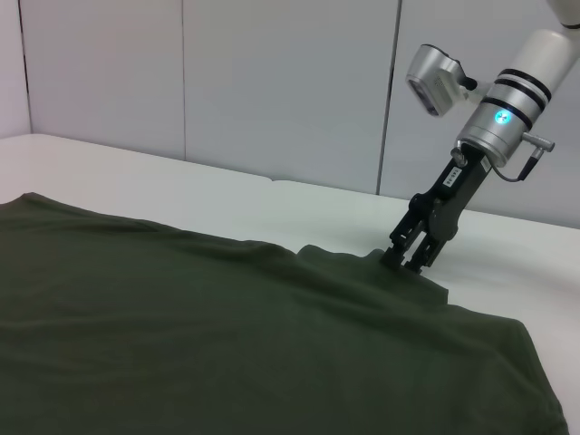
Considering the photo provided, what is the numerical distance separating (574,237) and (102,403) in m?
0.66

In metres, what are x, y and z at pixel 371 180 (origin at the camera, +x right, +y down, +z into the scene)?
(0.146, -0.068, 0.927)

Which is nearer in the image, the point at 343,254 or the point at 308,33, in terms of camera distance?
the point at 343,254

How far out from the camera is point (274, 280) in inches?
23.08

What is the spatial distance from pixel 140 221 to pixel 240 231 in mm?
129

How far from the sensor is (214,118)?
101.1 cm

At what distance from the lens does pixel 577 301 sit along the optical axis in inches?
23.04

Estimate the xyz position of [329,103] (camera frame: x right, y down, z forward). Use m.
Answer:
(0.075, -0.195, 0.915)

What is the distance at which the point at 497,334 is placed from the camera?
488 mm

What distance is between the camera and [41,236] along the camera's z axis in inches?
26.19

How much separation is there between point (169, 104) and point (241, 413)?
2.512ft

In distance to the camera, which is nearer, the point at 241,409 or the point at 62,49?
the point at 241,409

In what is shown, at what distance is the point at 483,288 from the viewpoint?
60.2cm

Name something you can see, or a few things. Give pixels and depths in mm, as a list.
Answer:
- pale panelled wall (271, 82): 944 mm

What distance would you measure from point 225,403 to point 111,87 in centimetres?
83.8

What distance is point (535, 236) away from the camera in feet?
2.52

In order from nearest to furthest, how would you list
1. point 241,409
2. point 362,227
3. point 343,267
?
point 241,409 → point 343,267 → point 362,227

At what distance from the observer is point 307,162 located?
3.161 feet
